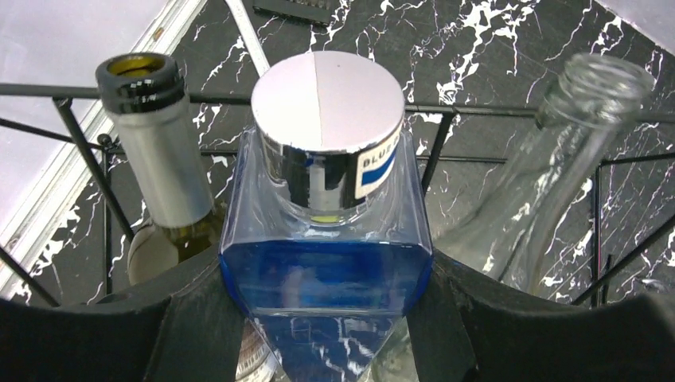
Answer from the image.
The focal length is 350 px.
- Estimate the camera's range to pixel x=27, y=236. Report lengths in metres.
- 0.350 m.
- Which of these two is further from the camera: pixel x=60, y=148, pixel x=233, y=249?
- Pixel x=60, y=148.
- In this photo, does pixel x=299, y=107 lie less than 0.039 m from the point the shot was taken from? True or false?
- False.
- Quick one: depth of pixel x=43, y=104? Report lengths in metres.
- 0.307 m.
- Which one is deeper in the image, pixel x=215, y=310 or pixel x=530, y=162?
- Pixel x=530, y=162.
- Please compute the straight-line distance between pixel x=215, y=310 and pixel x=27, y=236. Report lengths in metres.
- 0.377 m.
